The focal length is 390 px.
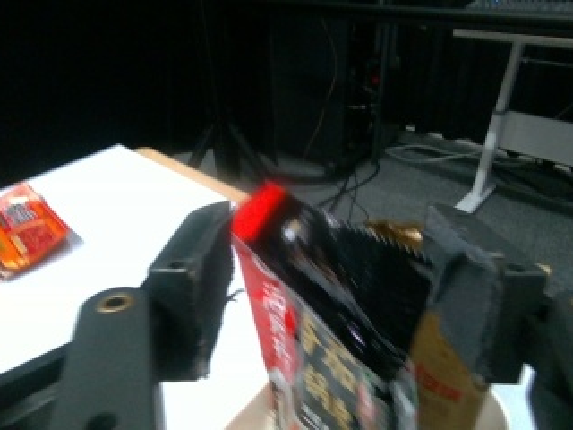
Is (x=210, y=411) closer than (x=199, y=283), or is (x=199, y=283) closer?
(x=199, y=283)

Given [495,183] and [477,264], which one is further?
[495,183]

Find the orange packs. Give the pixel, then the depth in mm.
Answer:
[17,230], 512 mm

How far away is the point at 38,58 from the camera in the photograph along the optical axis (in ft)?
3.778

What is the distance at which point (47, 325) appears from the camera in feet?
1.279

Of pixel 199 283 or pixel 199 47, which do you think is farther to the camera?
pixel 199 47

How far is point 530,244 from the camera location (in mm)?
1425

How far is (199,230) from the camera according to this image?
3.49 inches

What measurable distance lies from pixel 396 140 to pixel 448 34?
571 mm

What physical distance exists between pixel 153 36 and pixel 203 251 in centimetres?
156.2

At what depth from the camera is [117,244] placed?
49.3 cm

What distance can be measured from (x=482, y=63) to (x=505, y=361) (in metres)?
2.104

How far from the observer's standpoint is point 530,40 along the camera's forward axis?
88.4cm

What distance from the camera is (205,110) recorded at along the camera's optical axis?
67.65 inches

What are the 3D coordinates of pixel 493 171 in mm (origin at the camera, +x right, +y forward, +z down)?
(976, 1827, -207)

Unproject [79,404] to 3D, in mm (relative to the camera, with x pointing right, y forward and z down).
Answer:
(-27, 50, 24)

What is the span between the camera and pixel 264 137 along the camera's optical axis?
165.1cm

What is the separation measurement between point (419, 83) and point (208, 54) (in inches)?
45.72
